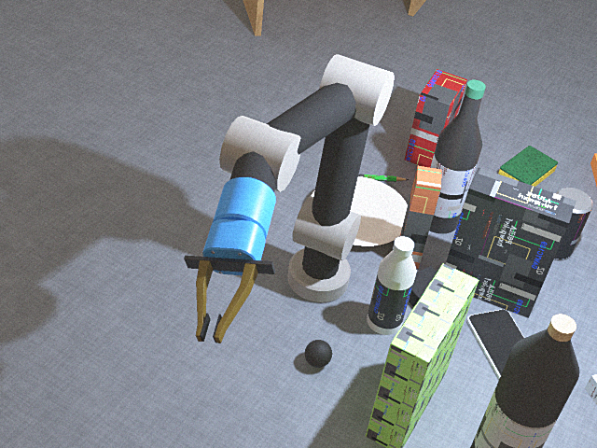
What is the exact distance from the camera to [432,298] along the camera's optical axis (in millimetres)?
1212

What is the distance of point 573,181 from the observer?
1.77 meters

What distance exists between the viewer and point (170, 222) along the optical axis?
1575 millimetres

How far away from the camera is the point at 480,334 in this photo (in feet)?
4.75

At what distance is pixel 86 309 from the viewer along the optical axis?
4.641 ft

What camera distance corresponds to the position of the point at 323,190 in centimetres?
135.4

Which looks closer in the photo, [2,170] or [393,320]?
[393,320]

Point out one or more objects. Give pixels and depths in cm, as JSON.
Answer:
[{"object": "box", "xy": [422, 209], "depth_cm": 146.0}, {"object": "bottle", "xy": [531, 389], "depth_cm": 110.3}]

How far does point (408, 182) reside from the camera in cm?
172.1

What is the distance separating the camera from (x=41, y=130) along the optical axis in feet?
5.65

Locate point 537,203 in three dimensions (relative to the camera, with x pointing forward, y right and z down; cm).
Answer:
(136.8, 36.7, -3.1)

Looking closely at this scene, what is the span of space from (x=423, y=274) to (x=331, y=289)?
6.54 inches

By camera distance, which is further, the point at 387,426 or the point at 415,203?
the point at 415,203

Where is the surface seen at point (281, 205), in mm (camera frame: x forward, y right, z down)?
(1636, -32, -33)

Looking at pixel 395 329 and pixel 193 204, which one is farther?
pixel 193 204

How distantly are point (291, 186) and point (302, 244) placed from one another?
28.1 cm

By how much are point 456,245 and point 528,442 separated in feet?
1.26

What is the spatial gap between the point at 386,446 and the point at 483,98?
0.94m
